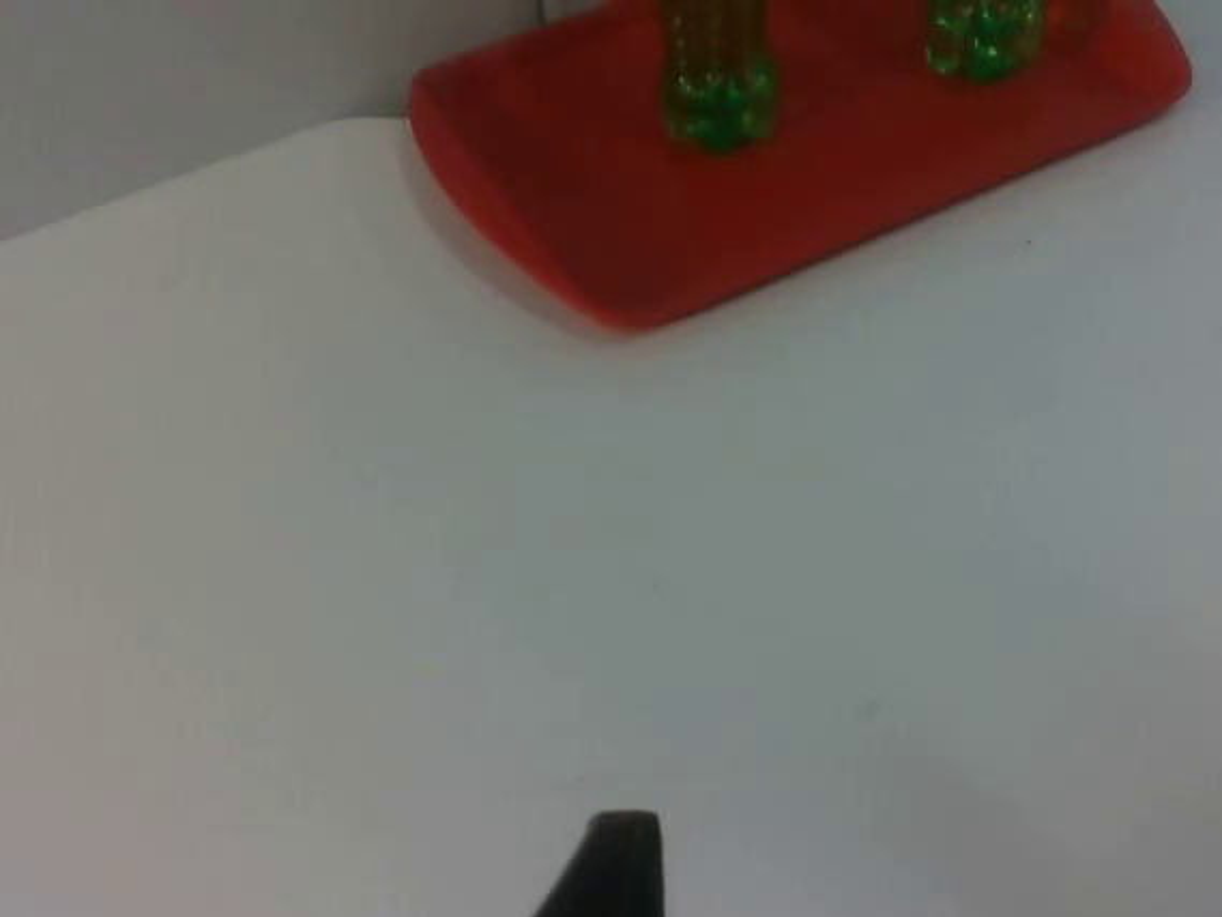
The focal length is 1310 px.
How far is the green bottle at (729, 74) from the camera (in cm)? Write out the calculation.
True size: about 5.7 cm
Opposite edges: (664, 76), (775, 74)
Size in the image = sqrt((775 - 664)^2 + (76 - 74)^2) = 111 px
Distance = focal length * true size / size in the image = 1310 * 5.7 / 111 = 67.3 cm
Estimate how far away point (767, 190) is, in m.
0.664
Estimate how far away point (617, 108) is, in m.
0.720
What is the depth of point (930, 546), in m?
0.516
